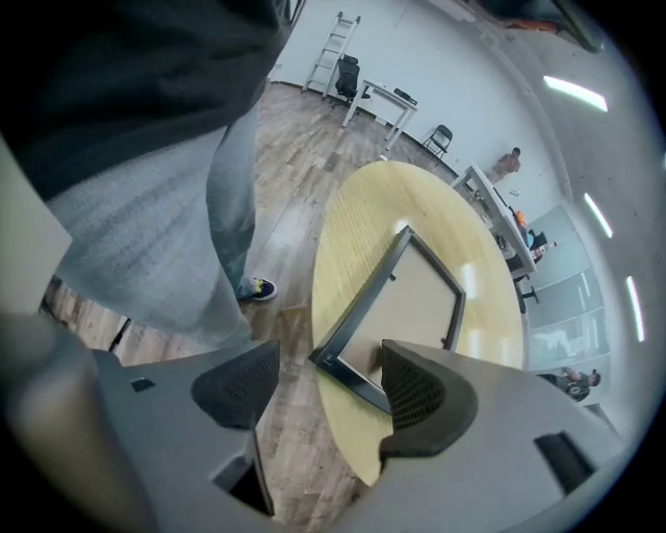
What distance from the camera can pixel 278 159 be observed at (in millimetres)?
1175

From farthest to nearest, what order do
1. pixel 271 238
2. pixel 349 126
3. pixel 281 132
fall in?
pixel 349 126 → pixel 281 132 → pixel 271 238

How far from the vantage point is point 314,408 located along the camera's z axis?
64.4 cm

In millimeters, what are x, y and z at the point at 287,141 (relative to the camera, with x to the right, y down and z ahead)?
(-442, -1252, 1326)

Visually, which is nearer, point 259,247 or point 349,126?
point 259,247

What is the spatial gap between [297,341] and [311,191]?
1056 mm

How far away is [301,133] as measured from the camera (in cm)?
146.2

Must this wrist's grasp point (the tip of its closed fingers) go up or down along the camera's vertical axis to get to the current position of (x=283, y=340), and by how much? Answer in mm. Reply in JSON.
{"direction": "down", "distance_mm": 333}

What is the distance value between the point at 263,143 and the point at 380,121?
3.048 meters

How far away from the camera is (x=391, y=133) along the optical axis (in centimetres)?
216.6

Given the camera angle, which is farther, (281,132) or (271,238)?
(281,132)

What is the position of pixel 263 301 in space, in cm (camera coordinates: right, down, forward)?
(-34.6, 19.0, 75.8)

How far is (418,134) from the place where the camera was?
2.787 metres

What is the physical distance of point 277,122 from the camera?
143.5 centimetres

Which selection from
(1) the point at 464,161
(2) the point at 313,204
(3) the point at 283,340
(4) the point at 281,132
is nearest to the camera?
(3) the point at 283,340

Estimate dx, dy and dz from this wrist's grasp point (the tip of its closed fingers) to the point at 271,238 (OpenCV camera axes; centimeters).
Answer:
(-35.5, -20.5, 79.6)

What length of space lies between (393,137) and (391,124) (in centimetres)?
162.7

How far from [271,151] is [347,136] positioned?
3.912 ft

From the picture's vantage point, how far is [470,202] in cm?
294.9

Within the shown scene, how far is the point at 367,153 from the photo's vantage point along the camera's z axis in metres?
1.765

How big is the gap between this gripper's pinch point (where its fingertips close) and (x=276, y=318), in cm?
73.7

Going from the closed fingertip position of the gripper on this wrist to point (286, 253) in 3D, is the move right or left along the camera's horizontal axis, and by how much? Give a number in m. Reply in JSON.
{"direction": "left", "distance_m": 0.257}

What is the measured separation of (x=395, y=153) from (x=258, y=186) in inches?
90.75

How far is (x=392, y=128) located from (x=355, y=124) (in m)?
0.648

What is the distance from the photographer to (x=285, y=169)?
3.803ft

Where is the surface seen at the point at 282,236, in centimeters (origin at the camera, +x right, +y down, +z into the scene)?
(-30.0, -16.9, 93.5)

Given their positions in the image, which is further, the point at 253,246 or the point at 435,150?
the point at 435,150
